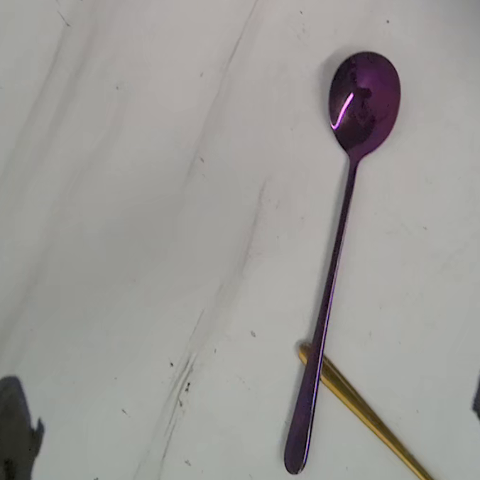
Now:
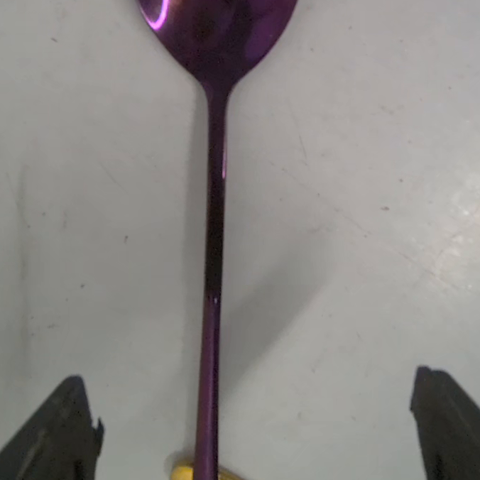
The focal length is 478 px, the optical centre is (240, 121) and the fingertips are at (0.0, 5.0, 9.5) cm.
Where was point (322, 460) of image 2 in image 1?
[378, 366]
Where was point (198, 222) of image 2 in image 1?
[337, 214]
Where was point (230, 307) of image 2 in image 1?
[343, 261]
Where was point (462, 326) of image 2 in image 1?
[463, 302]
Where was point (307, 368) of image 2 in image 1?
[377, 306]
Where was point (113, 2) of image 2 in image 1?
[318, 120]
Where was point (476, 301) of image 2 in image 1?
[471, 288]
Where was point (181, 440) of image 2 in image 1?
[305, 333]
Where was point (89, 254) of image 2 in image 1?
[284, 222]
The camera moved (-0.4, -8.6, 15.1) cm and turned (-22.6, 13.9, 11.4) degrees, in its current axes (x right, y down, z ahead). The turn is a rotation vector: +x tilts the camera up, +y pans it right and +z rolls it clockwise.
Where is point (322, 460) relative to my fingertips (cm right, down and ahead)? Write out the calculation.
Match in image 1: (378, 366)
Lens distortion: small
Corrected for the turn = (378, 366) rotated by (22.6, -13.9, -11.4) degrees = (272, 138)
Parallax in y = 138 - 460 = -322 px
Pixels from centre = 138 - 121 = 17 px
Depth = (focal length * move down - pixels from centre * move ahead) / parallax = (478 * (-8.6) - 17 * 15.1) / (-322) = (-4110.8 - 256.7) / (-322) = -4367.5 / (-322) = 13.6 cm
Right of the camera ≈ 2.3 cm
Down from the camera ≈ 9.1 cm
From the fingertips = (right, down, depth) - fingertips = (2.3, 9.1, 13.6) - (0.0, 5.0, 9.5) = (2.3, 4.1, 4.1) cm
Between the fingers? no
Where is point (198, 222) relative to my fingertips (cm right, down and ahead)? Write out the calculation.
Match in image 1: (337, 214)
Lens distortion: small
Corrected for the turn = (337, 214) rotated by (22.6, -13.9, -11.4) degrees = (217, 14)
Parallax in y = 14 - 222 = -208 px
Pixels from centre = 14 - 121 = -107 px
Depth = (focal length * move down - pixels from centre * move ahead) / parallax = (478 * (-8.6) - (-107) * 15.1) / (-208) = (-4110.8 - (-1615.7)) / (-208) = -2495.1 / (-208) = 12.0 cm
Right of the camera = (x - centre x) * depth / focal length = (198 - 240) * 12.0 / 478 = -1.1 cm
Down from the camera = (y - centre y) * depth / focal length = (222 - 121) * 12.0 / 478 = 2.5 cm
From the fingertips = (right, down, depth) - fingertips = (-1.1, 2.5, 12.0) - (0.0, 5.0, 9.5) = (-1.1, -2.5, 2.5) cm
Between the fingers? no
